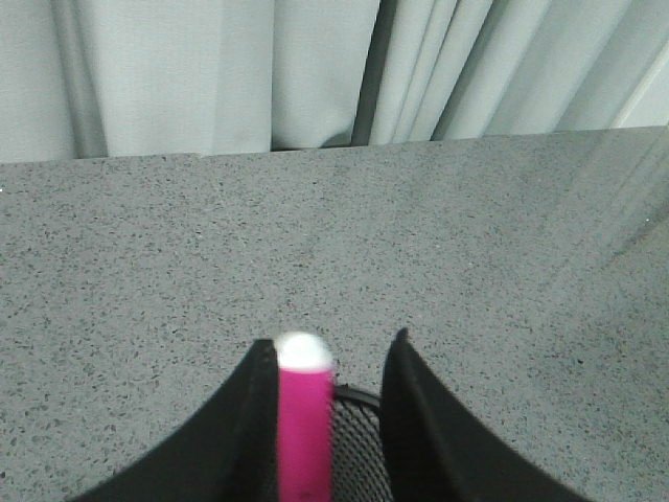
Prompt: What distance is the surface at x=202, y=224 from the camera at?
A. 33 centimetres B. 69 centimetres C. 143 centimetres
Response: A.

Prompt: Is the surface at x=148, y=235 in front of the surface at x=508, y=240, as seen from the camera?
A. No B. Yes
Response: B.

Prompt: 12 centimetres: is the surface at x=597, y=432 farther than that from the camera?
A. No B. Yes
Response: B.

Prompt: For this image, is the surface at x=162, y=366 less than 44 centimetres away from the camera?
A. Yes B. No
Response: A.

